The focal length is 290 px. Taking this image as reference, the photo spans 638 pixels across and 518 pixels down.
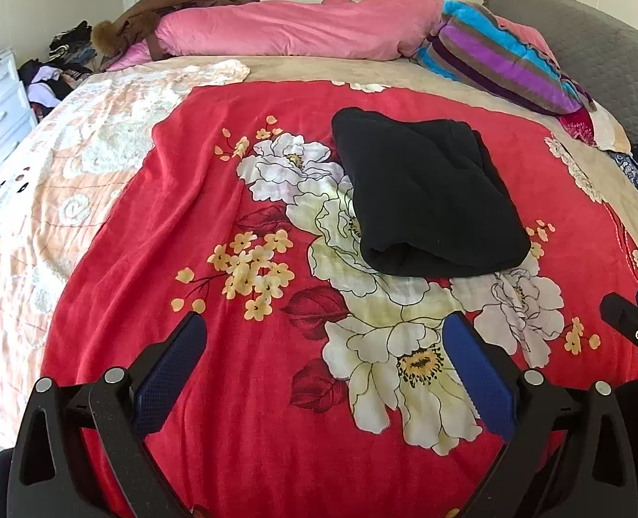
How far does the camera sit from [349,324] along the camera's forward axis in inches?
9.29

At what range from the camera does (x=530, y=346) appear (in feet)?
0.692

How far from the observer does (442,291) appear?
0.253 metres

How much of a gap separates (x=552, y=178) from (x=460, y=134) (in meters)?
0.266

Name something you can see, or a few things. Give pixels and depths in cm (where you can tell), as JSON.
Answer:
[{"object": "pink duvet", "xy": [294, 29], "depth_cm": 62.6}, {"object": "black garment", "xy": [427, 195], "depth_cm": 25.6}, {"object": "grey headboard", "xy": [616, 62]}, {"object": "striped pillow", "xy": [503, 57], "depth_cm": 52.1}, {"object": "red flowered blanket", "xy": [209, 199], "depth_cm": 31.4}]

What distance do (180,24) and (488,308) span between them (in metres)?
1.095

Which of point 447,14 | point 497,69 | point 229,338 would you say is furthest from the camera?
point 497,69

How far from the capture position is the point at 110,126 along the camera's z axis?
0.429m

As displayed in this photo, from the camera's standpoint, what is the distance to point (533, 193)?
0.364 meters

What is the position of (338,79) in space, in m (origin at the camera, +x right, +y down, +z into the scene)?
(0.044, -0.419, 0.587)

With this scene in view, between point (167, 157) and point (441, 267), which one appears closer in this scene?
point (441, 267)

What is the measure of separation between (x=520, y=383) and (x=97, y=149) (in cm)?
59.8

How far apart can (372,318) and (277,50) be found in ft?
2.567

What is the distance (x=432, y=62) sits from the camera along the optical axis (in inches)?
27.52

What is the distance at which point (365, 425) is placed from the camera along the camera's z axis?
0.610 feet

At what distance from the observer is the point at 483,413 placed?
69mm

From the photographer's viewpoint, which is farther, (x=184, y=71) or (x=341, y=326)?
(x=184, y=71)

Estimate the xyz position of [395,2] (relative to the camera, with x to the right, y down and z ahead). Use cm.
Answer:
(23.3, -77.0, 59.9)
